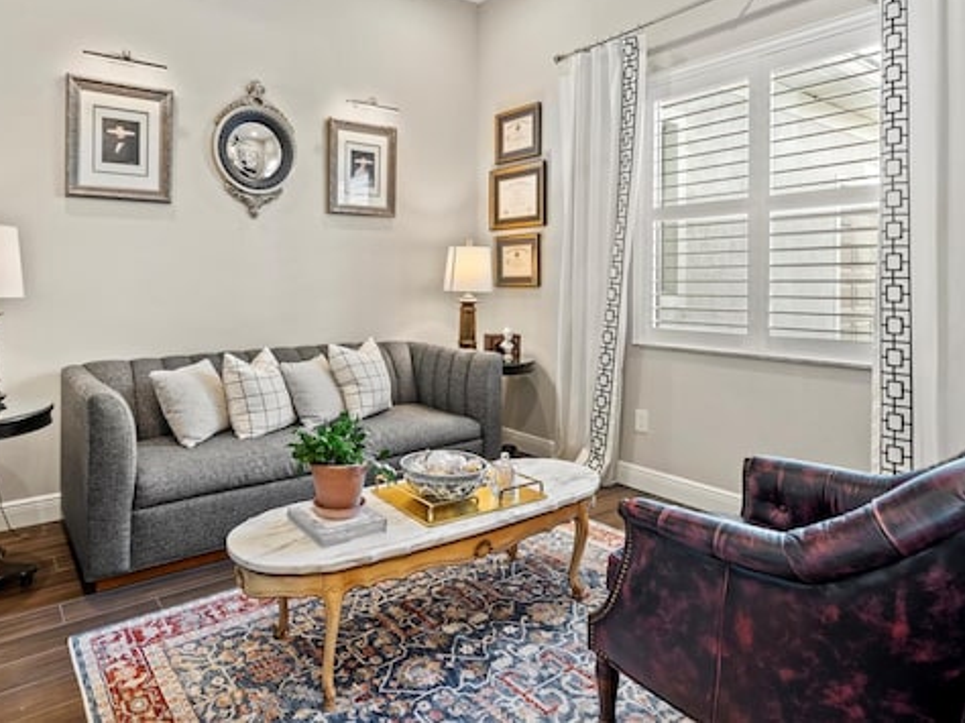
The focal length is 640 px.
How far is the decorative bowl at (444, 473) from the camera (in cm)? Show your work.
Edge pixels: (400, 470), (487, 470)
True size ≈ 29.3 cm
Size in the image = 487 − 400 = 87 px
Distance = focal length × true size ÷ size in the image = 640 × 29.3 ÷ 87 = 215.5 cm
